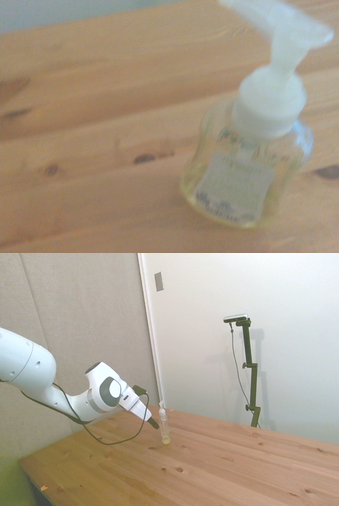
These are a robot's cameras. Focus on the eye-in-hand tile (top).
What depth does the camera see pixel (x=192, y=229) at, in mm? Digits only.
252
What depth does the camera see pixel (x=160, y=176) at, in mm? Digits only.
277
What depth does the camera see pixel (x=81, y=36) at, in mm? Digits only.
390
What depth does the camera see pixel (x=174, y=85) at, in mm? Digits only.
339
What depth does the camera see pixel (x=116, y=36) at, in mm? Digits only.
390
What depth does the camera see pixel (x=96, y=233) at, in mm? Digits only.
252
